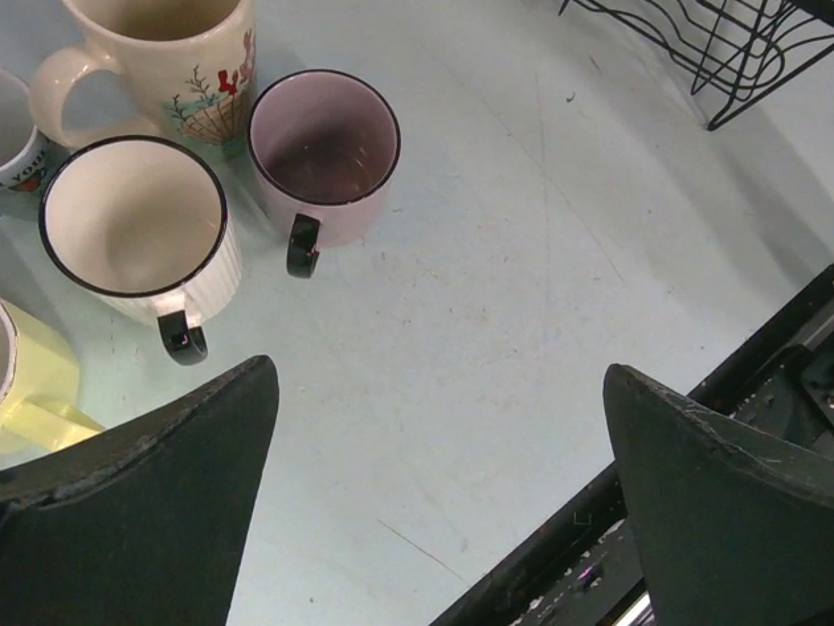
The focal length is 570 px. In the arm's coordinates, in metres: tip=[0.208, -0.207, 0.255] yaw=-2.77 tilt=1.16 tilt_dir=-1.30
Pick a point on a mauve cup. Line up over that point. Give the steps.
Mauve cup: at (323, 143)
Going straight down, the gripper lands at: (360, 433)
Error right in the image ~ -0.036 m
Error up in the image ~ 0.201 m
Image right, in the arm's axes = (cos(yaw), sin(yaw)) = (cos(-2.77), sin(-2.77)) = (-0.932, -0.363)
Image up, in the arm's axes = (-sin(yaw), cos(yaw)) = (0.363, -0.932)
Move = error right * image right + error up * image up = -0.036 * (-0.932, -0.363) + 0.201 * (0.363, -0.932) = (0.107, -0.174) m
Goal = tip + move = (0.208, -0.207) + (0.107, -0.174) = (0.315, -0.381) m
Distance to move = sqrt(0.107**2 + (-0.174)**2) = 0.204 m
Lined up before the move (within 0.02 m)? 0.204 >= 0.02, so no
